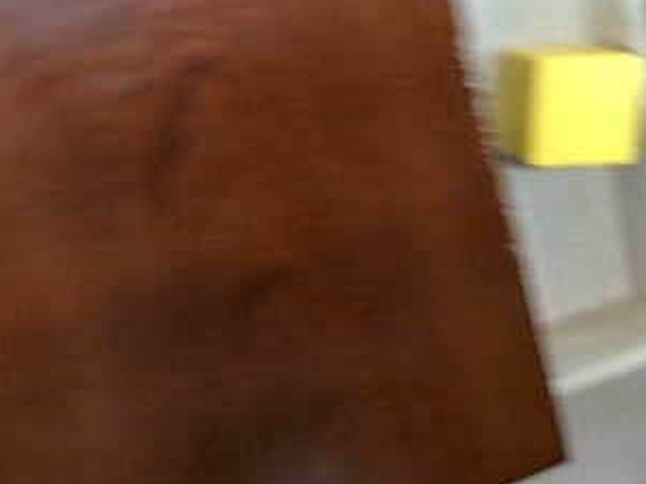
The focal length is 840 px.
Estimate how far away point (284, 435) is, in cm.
35.6
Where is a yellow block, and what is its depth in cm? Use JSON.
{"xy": [571, 102], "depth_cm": 48.6}
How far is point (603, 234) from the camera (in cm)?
57.7
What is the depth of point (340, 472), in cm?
36.5
